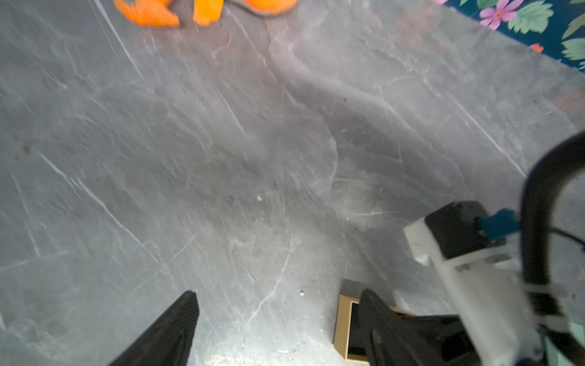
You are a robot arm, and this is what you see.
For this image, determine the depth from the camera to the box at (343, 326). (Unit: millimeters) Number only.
202
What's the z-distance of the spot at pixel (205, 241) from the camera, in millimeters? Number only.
205
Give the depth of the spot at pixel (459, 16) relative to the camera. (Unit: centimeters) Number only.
37.2
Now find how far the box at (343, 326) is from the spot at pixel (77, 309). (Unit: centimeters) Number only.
23.7
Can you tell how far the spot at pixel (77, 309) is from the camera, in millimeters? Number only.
173
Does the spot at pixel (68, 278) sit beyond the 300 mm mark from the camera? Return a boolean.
false
